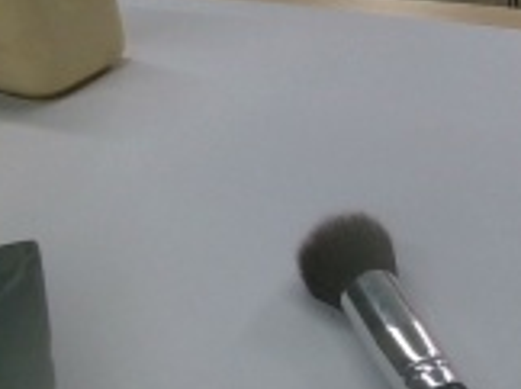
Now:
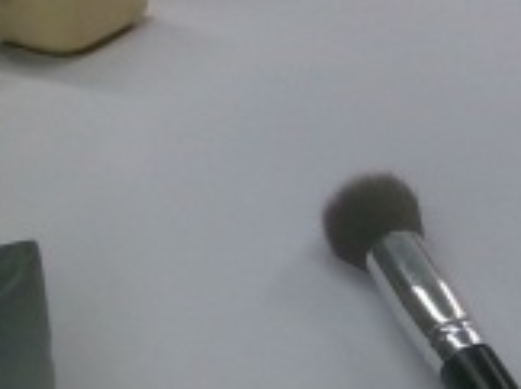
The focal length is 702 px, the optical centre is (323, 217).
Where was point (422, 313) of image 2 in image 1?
[397, 352]
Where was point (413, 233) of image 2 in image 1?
[386, 272]
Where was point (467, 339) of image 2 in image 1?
[441, 377]
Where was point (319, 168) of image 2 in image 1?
[295, 207]
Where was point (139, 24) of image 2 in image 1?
[116, 66]
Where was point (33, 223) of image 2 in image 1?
hidden
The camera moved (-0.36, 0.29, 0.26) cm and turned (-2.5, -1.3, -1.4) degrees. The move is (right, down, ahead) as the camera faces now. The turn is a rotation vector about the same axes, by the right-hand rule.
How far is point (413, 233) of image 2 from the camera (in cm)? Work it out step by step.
In image 1: (386, 272)
Lens distortion: small
Without the rotation = (386, 272) rotated by (2.5, 1.3, 1.4) degrees = (401, 243)
Disparity in x = 401 - 413 = -12 px
Pixels from centre = 401 - 323 = 78 px
Depth = (focal length * move right - pixels from centre * move ahead) / disparity = (702 * (-0.36) - 78 * 0.26) / (-12) = (-252.72 - 20.28) / (-12) = -273 / (-12) = 22.8 cm
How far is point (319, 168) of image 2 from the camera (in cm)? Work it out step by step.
In image 1: (295, 207)
Lens distortion: small
Without the rotation = (295, 207) rotated by (2.5, 1.3, 1.4) degrees = (312, 176)
Disparity in y = 176 - 168 = 8 px, too small to triangulate
Estimated depth ≈ 29.3 cm
